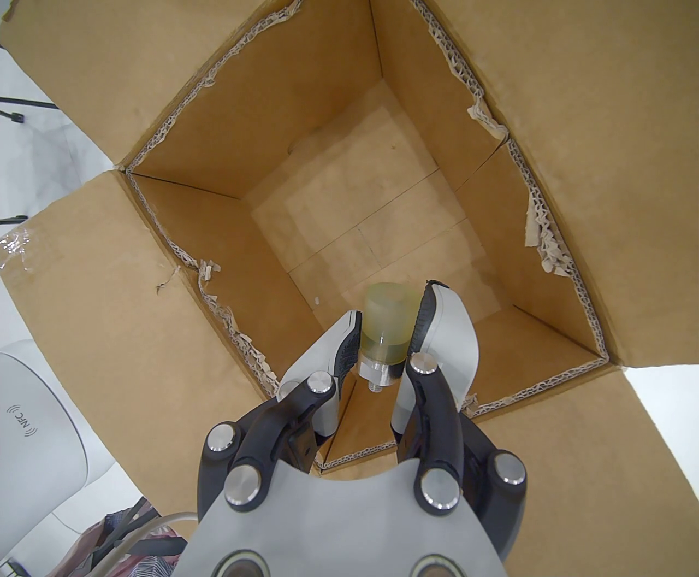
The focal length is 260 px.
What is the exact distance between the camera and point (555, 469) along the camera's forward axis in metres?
0.152

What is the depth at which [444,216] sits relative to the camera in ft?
0.966

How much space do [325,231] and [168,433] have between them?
0.247 meters

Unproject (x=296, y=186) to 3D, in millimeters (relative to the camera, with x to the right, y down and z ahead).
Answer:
(-61, -127, 319)

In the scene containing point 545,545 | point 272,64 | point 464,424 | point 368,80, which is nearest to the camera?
point 464,424

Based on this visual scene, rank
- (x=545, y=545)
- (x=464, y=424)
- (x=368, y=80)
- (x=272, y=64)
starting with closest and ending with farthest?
(x=464, y=424)
(x=545, y=545)
(x=272, y=64)
(x=368, y=80)

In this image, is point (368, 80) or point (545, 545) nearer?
point (545, 545)

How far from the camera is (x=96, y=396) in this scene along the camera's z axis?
18.7cm

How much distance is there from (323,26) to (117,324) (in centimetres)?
26.5

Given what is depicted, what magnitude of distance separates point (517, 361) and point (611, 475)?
3.19 inches

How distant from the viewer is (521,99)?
120 mm

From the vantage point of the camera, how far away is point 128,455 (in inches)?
7.45

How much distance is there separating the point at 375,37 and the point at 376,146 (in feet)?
0.331

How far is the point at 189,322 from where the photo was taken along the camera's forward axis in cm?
19.9

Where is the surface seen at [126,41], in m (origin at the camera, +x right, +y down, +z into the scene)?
(-0.145, -0.166, 0.151)

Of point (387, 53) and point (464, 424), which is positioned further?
point (387, 53)

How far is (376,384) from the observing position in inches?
4.57

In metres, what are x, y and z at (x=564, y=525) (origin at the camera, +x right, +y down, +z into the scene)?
(0.127, 0.135, 0.140)

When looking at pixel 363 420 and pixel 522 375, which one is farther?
pixel 363 420

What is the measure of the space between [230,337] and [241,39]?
212mm

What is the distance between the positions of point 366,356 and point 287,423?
0.149 ft

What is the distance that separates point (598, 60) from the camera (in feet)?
0.310

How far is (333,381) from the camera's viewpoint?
85 millimetres
